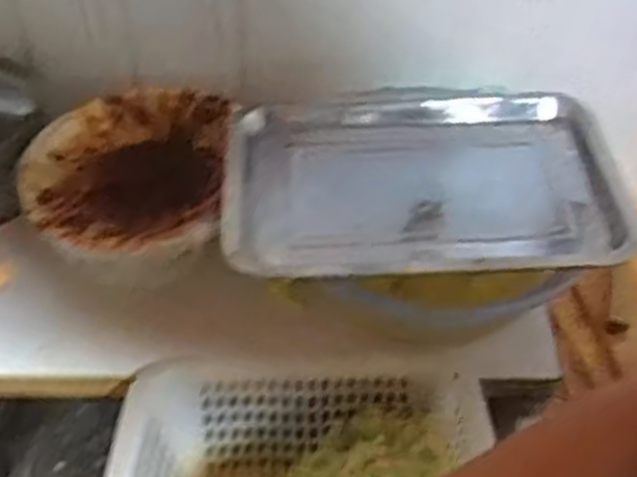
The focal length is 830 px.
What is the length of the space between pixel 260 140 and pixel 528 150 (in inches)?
8.69

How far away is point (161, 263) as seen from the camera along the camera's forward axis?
63.7cm

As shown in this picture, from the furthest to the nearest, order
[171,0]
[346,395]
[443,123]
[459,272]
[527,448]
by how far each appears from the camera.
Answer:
[171,0], [443,123], [346,395], [459,272], [527,448]

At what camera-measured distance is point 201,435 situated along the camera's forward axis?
64.2 cm

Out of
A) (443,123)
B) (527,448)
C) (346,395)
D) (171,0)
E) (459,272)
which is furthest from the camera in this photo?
(171,0)

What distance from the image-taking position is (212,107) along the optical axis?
75.9cm

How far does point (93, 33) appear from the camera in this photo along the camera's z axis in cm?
81.3

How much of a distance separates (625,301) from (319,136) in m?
0.330

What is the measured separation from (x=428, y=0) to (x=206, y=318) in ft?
1.226

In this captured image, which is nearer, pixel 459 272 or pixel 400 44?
pixel 459 272

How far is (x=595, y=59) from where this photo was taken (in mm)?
816

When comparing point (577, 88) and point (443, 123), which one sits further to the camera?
point (577, 88)

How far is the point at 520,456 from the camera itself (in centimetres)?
38.8

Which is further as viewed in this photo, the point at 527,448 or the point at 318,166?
the point at 318,166

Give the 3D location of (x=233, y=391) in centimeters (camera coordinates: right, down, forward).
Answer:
(-6.5, 11.7, 63.5)

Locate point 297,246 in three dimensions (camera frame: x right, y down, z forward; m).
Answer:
(-0.015, 0.006, 0.606)

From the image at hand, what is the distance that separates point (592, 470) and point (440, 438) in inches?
9.22

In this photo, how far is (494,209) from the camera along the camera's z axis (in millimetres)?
644

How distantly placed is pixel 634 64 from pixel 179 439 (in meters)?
0.562

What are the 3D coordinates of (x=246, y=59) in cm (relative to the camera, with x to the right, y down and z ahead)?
(-6.8, -17.2, 81.3)

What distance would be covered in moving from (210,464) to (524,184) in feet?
1.095

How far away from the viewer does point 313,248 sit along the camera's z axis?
60.3 cm

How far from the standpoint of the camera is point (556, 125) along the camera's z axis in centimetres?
68.2
